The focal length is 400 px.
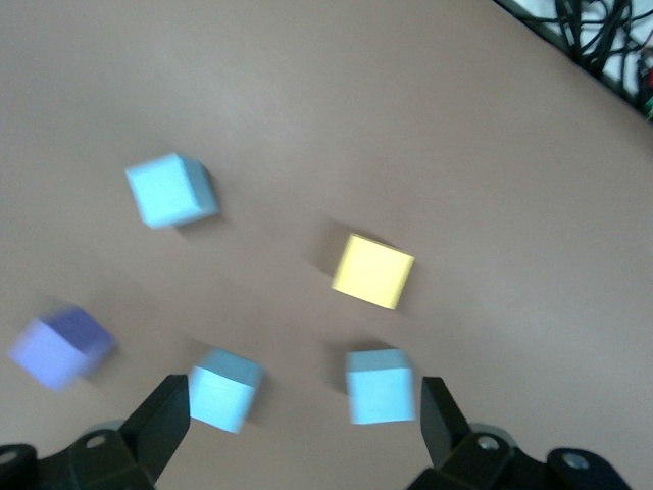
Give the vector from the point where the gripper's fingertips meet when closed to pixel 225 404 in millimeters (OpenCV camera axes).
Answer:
(-104, 109, 270)

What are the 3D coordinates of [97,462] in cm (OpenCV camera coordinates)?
(-5.8, 5.3, 9.8)

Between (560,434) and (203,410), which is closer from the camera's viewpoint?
(203,410)

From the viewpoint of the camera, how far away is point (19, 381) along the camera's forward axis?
1.674 ft

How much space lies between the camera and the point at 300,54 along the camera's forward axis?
1.473 feet

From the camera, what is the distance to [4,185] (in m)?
0.48

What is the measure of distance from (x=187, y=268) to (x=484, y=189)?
365 millimetres

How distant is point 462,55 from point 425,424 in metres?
0.42

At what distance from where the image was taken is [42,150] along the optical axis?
476mm

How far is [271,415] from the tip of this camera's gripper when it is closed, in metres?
0.37

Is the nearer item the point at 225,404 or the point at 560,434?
the point at 225,404

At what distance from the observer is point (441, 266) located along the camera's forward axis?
0.47m

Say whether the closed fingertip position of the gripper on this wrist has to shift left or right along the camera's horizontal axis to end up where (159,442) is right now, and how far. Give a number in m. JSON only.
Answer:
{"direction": "left", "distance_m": 0.044}

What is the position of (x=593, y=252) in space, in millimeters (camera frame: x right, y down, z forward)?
(306, 4, 456)

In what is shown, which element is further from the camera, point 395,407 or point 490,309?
point 490,309

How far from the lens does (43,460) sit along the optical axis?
0.11m

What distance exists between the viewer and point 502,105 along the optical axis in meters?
0.44

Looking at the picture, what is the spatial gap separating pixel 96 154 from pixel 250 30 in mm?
236

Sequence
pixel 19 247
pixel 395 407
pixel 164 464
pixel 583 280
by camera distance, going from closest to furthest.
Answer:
pixel 164 464 → pixel 395 407 → pixel 583 280 → pixel 19 247

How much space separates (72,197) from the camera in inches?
18.92

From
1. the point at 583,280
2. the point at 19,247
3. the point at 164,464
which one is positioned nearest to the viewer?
the point at 164,464

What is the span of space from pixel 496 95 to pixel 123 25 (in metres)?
0.44

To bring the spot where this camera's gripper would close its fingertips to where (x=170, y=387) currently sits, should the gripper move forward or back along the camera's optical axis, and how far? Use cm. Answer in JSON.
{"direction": "back", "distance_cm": 2.7}

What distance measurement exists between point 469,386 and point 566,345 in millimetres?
124

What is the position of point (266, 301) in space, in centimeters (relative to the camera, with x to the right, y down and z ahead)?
(-7.6, 6.4, 48.1)

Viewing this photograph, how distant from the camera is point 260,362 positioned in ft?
1.61
